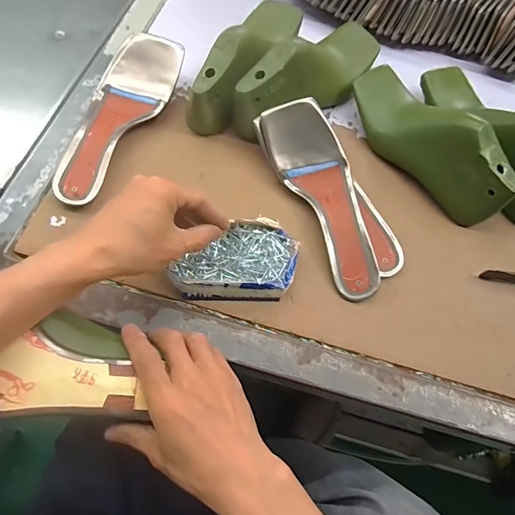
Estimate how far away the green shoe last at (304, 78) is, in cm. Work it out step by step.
Endpoints: (232, 110), (380, 46)
Physical size: about 20.1 cm
Apparent size = sqrt((380 - 232)^2 + (110 - 46)^2) = 161 px
Focal length: about 400 px
Distance from the camera = focal length * physical size / apparent size = 400 * 20.1 / 161 = 49.9 cm
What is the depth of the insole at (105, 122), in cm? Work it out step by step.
Endpoints: (161, 37), (76, 206)
Physical size: about 21.9 cm
Apparent size = sqrt((161 - 76)^2 + (206 - 37)^2) = 189 px
Distance from the camera = focal length * physical size / apparent size = 400 * 21.9 / 189 = 46.3 cm
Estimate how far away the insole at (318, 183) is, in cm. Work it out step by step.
Endpoints: (275, 106), (373, 295)
Physical size: about 23.5 cm
Apparent size = sqrt((373 - 275)^2 + (295 - 106)^2) = 213 px
Distance from the camera = focal length * physical size / apparent size = 400 * 23.5 / 213 = 44.1 cm
